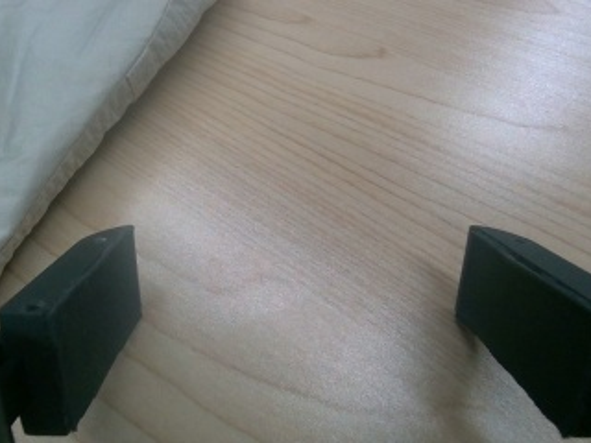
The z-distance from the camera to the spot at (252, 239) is 11 centimetres.
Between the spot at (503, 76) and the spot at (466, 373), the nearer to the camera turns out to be the spot at (466, 373).
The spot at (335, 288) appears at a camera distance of 11 centimetres.
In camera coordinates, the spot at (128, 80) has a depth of 11 centimetres.
